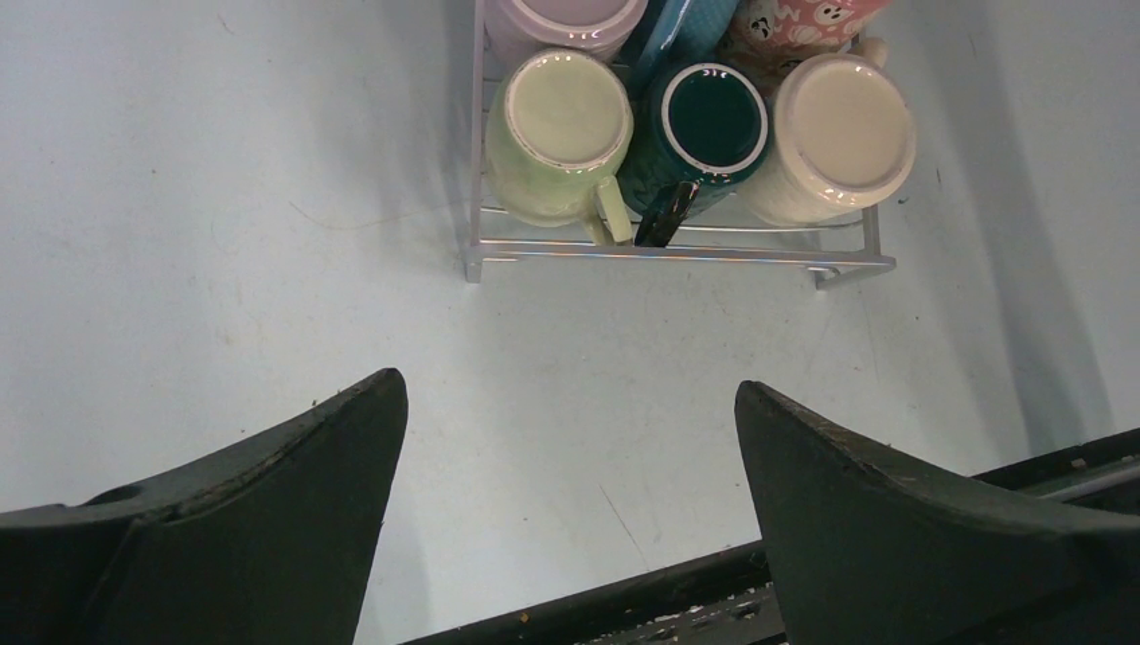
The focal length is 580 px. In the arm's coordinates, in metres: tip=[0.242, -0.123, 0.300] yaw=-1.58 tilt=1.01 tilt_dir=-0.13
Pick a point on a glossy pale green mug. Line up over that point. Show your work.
Glossy pale green mug: at (559, 121)
Going straight down, the gripper lands at: (501, 394)
Gap right in the image: about 0.024 m
Gap up in the image: about 0.153 m
Image right, in the arm's axes = (cos(yaw), sin(yaw)) = (cos(-1.58), sin(-1.58)) = (-0.009, -1.000)
Image up, in the arm's axes = (-sin(yaw), cos(yaw)) = (1.000, -0.009)
Move = gap right * image right + gap up * image up = 0.024 * (-0.009, -1.000) + 0.153 * (1.000, -0.009) = (0.153, -0.025) m
Goal = tip + move = (0.242, -0.123) + (0.153, -0.025) = (0.395, -0.148) m
Length of the move = sqrt(0.153^2 + (-0.025)^2) = 0.155 m
Lined up to begin with (within 0.02 m)? 0.155 >= 0.02, so no
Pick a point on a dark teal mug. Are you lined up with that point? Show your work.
Dark teal mug: at (698, 148)
Going straight down, the gripper lands at: (501, 394)
Gap right in the image: about 0.109 m
Gap up in the image: about 0.145 m
Image right, in the arm's axes = (cos(yaw), sin(yaw)) = (cos(-1.58), sin(-1.58)) = (-0.009, -1.000)
Image up, in the arm's axes = (-sin(yaw), cos(yaw)) = (1.000, -0.009)
Move = gap right * image right + gap up * image up = 0.109 * (-0.009, -1.000) + 0.145 * (1.000, -0.009) = (0.144, -0.110) m
Goal = tip + move = (0.242, -0.123) + (0.144, -0.110) = (0.386, -0.233) m
Length of the move = sqrt(0.144^2 + (-0.110)^2) = 0.181 m
Lined up (within 0.02 m)? 0.181 >= 0.02, so no
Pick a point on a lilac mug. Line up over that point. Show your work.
Lilac mug: at (596, 34)
Going straight down, the gripper lands at: (501, 394)
Gap right in the image: about 0.046 m
Gap up in the image: about 0.209 m
Image right, in the arm's axes = (cos(yaw), sin(yaw)) = (cos(-1.58), sin(-1.58)) = (-0.009, -1.000)
Image up, in the arm's axes = (-sin(yaw), cos(yaw)) = (1.000, -0.009)
Move = gap right * image right + gap up * image up = 0.046 * (-0.009, -1.000) + 0.209 * (1.000, -0.009) = (0.209, -0.048) m
Goal = tip + move = (0.242, -0.123) + (0.209, -0.048) = (0.451, -0.171) m
Length of the move = sqrt(0.209^2 + (-0.048)^2) = 0.214 m
Lined up to begin with (within 0.02 m)? 0.214 >= 0.02, so no
